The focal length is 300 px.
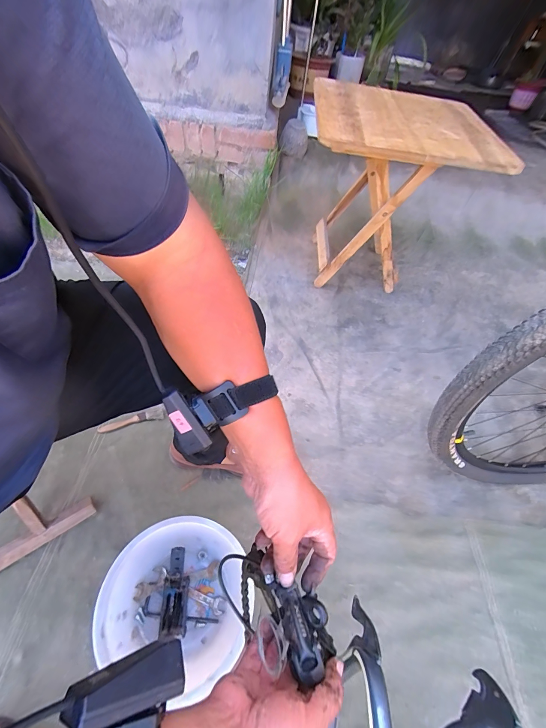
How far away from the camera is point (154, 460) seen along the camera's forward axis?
714mm

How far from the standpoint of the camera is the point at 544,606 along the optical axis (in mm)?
598

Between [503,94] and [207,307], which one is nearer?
[207,307]

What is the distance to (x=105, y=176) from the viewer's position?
172mm

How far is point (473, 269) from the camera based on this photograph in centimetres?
119.0

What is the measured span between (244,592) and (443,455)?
0.457 m

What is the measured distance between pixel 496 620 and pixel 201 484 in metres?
0.648

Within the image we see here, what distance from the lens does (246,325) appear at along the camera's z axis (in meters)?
0.276

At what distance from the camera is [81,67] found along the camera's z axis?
140mm

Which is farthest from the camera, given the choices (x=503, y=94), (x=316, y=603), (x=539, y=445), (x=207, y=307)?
(x=503, y=94)

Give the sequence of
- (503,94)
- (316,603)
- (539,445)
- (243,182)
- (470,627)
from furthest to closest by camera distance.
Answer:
(503,94), (243,182), (539,445), (470,627), (316,603)

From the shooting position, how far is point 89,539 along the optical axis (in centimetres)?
61.1

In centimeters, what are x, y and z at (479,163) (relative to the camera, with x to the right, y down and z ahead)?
(45.8, -44.4, 66.9)

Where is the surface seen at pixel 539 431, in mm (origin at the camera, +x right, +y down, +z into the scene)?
(552, 140, 624)

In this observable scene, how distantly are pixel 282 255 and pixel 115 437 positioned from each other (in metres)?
0.957

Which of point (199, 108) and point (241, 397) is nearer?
point (241, 397)

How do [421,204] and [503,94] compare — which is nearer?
[421,204]

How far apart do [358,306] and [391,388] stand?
0.342 metres

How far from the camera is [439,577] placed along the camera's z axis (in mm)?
617

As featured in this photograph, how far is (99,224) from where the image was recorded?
0.633ft

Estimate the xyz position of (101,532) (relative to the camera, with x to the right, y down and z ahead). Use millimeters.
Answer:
(-351, 346, 618)

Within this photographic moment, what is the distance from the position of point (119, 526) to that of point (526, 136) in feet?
8.059

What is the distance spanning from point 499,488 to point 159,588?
0.785 m
